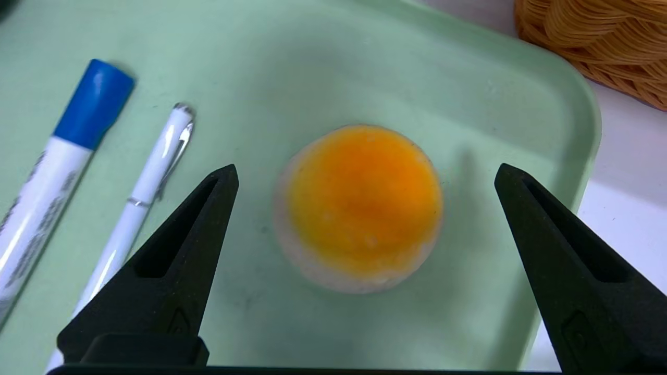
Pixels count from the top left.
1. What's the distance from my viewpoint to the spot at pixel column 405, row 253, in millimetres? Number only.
123
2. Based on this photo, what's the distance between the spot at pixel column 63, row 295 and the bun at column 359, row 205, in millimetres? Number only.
135
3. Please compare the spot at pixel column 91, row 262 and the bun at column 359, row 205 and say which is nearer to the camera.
bun at column 359, row 205
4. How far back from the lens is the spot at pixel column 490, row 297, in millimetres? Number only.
146
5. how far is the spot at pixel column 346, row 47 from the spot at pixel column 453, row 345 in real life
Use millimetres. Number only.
145
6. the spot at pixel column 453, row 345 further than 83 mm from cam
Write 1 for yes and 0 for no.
1
